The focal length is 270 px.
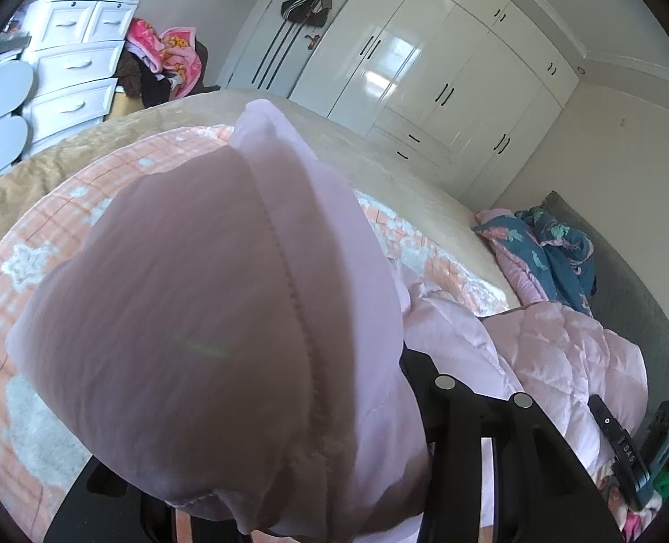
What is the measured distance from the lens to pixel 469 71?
175.5 centimetres

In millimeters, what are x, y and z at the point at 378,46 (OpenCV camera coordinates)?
(390, -1953, 1732)

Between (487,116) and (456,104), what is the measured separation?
1.155 feet

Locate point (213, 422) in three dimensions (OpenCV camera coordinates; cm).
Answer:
(-2.9, 3.6, 5.2)

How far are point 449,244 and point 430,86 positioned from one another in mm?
1990

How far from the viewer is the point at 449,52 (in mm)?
1670

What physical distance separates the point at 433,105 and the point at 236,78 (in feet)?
7.119

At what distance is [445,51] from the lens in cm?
167.4

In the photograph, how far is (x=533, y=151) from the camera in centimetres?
213.8

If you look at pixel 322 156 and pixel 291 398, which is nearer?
pixel 291 398

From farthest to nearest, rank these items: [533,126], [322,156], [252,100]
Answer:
1. [533,126]
2. [252,100]
3. [322,156]

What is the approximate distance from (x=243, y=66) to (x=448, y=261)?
122.06 inches

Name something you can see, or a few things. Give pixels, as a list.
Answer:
- pink quilted jacket (228, 320)
- peach blanket (39, 232)

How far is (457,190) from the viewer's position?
2.561 metres

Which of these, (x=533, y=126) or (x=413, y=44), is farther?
(x=533, y=126)

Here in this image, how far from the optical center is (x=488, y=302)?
65.4cm

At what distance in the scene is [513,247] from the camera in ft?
3.331

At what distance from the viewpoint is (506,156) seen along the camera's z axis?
7.332 ft
